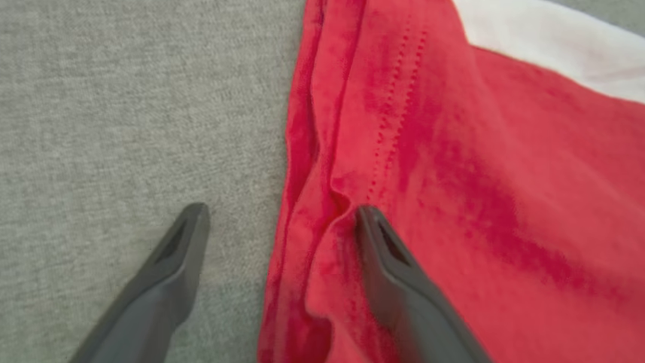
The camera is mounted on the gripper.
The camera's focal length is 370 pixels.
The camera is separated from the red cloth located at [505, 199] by 10.8 centimetres.
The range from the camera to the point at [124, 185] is 8.5 centimetres.
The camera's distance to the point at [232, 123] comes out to 10.1 centimetres.
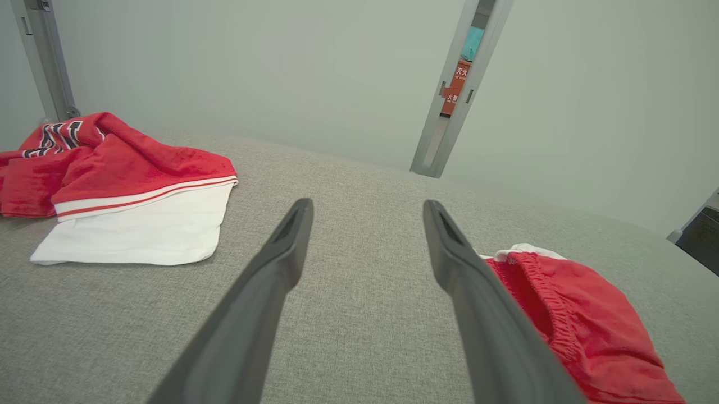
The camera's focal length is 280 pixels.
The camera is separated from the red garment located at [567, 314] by 20.1 centimetres.
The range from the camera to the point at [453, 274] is 7.8 centimetres.
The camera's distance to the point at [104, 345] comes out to 16.9 centimetres.
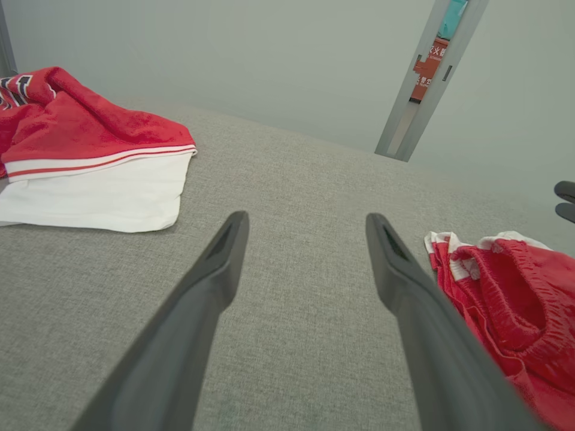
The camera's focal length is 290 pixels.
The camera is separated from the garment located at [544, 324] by 18.7 centimetres.
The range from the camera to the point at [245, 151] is 36.4 centimetres.
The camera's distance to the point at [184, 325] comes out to 6.6 centimetres.
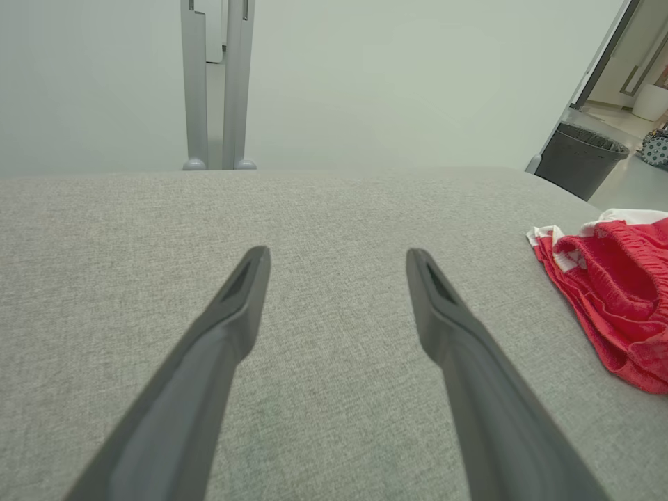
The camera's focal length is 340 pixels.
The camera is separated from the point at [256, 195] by 29.1 centimetres.
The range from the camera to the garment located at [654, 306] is 21.4 centimetres.
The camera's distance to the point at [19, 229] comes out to 19.9 centimetres.
